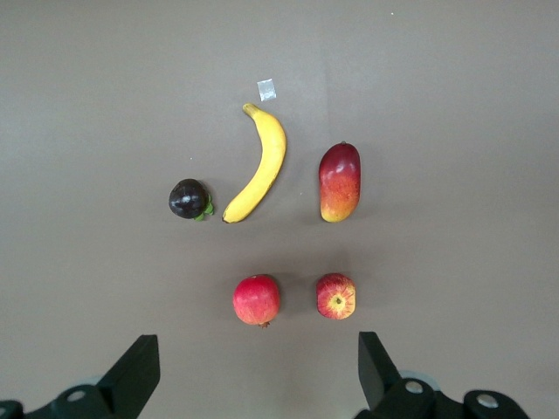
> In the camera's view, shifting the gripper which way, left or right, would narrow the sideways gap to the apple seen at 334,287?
Right
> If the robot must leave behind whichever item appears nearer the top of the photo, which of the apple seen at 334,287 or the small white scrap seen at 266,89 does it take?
The apple
